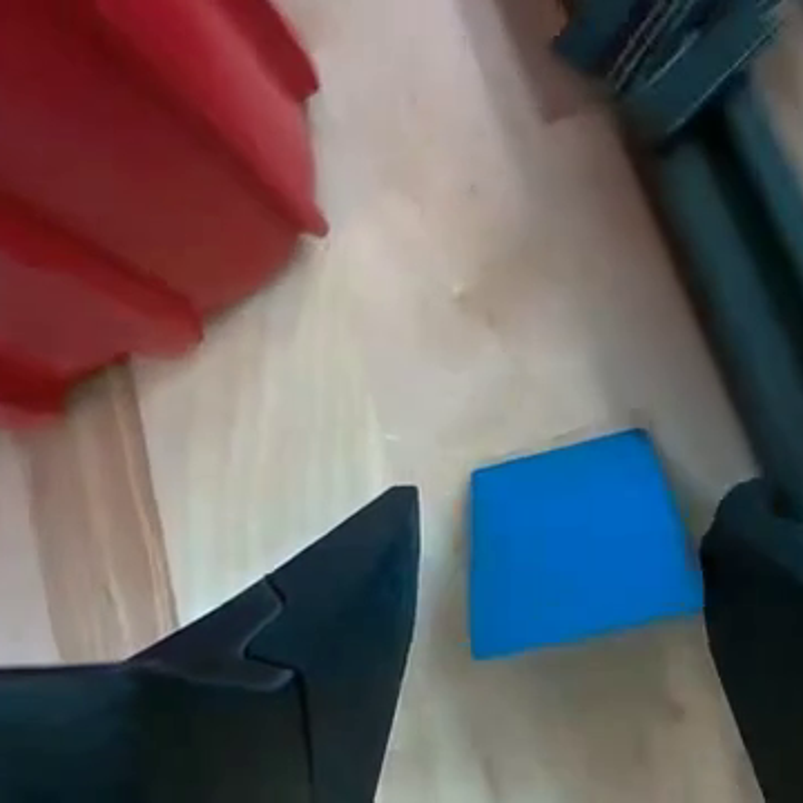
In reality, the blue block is 1.3 inches wide.
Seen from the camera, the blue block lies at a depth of 4.3 inches.
